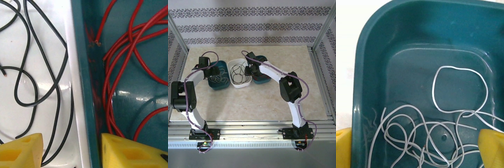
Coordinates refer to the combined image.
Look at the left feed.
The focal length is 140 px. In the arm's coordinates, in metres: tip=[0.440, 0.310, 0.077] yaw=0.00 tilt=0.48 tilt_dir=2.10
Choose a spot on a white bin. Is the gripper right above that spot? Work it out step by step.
White bin: pixel (73, 71)
Spot straight below the gripper: (85, 118)
Offset right in the image ≈ 0.004 m
Offset up in the image ≈ 0.045 m
Image right, in the arm's axes = (cos(yaw), sin(yaw)) = (cos(0.00), sin(0.00)) = (1.000, 0.000)
Image up, in the arm's axes = (-sin(yaw), cos(yaw)) = (0.000, 1.000)
Move = offset right × image right + offset up × image up = 0.004 × (1.000, 0.000) + 0.045 × (0.000, 1.000) = (0.004, 0.045) m
New position = tip + move = (0.440, 0.310) + (0.004, 0.045) = (0.444, 0.355) m
Length of the move = √(0.004² + 0.045²) = 0.045 m
Lined up (within 0.02 m)? 0.045 ≥ 0.02, so no
